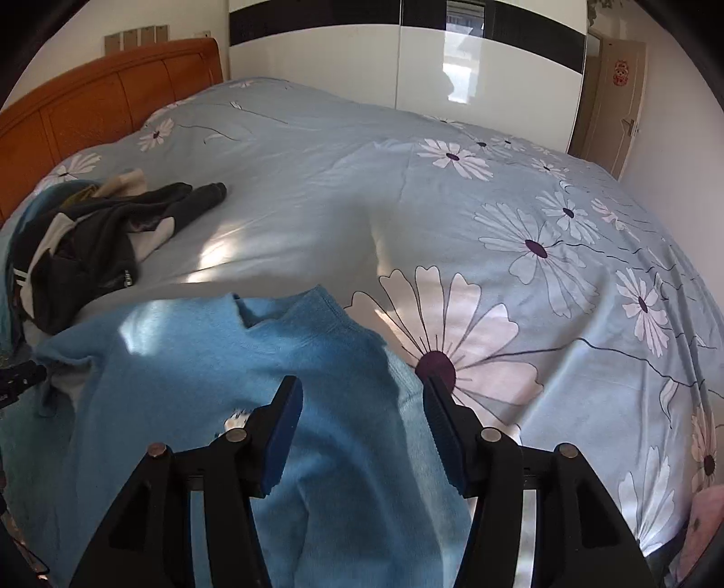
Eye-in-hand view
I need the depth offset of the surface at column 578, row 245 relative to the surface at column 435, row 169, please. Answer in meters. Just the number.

-0.164

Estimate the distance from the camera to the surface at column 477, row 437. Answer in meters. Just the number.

0.073

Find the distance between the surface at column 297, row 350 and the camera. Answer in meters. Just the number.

0.190

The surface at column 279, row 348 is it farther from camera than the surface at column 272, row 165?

No

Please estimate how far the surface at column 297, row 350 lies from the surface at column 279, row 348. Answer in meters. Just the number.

0.014

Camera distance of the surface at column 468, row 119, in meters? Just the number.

1.157

